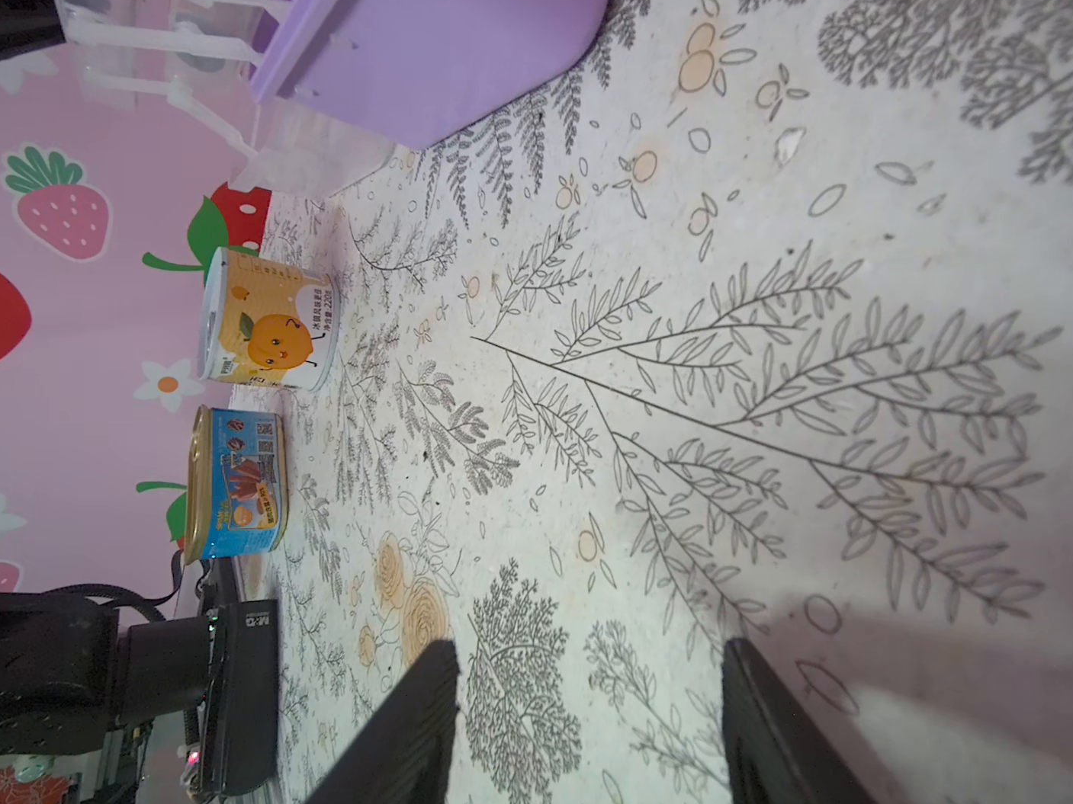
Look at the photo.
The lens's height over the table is four inches.
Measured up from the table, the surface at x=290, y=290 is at one inch.
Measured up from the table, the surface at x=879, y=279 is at zero inches.
